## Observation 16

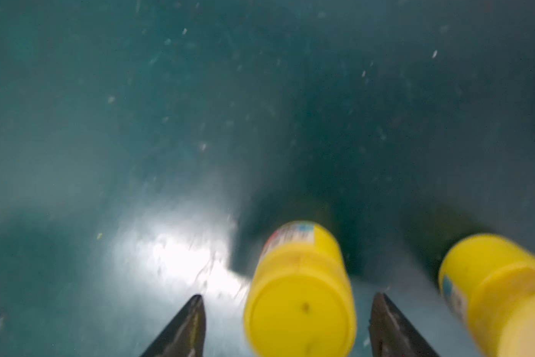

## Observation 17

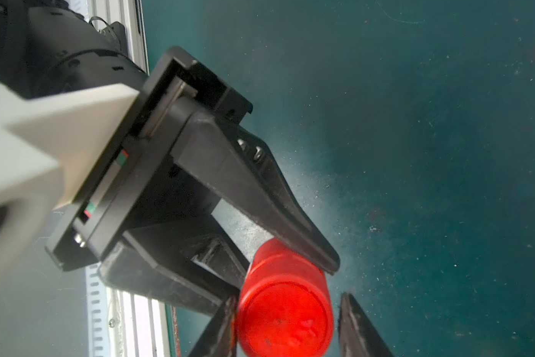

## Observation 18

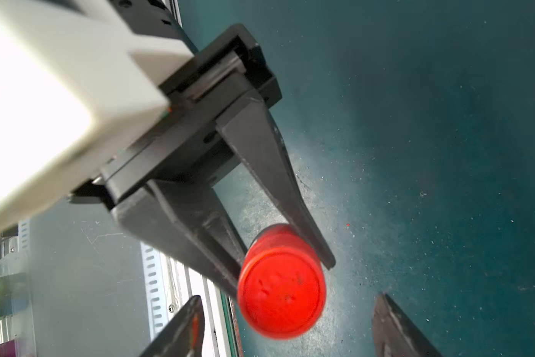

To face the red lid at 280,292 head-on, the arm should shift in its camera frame up.
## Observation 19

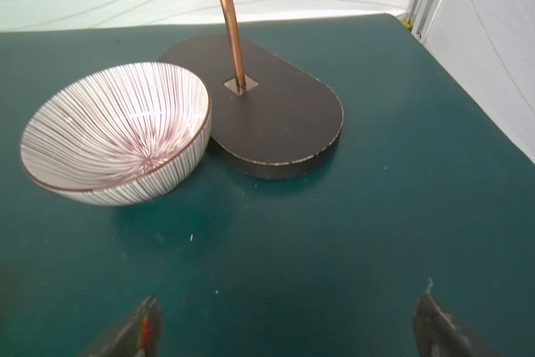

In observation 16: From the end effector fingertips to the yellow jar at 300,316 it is 27 millimeters.
